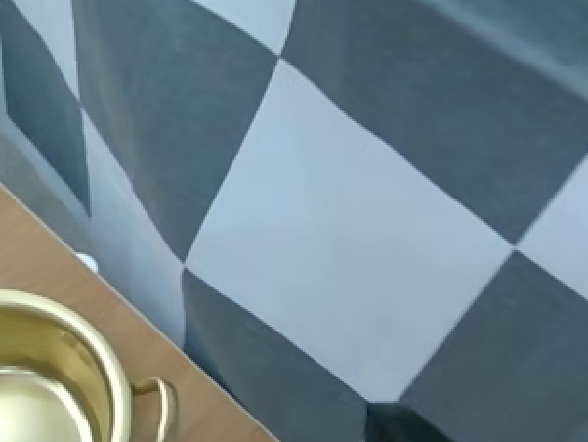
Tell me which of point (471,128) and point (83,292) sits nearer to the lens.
point (471,128)

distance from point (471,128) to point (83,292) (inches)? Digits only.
12.9

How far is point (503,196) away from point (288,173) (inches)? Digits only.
5.0

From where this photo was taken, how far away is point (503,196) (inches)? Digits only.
13.9

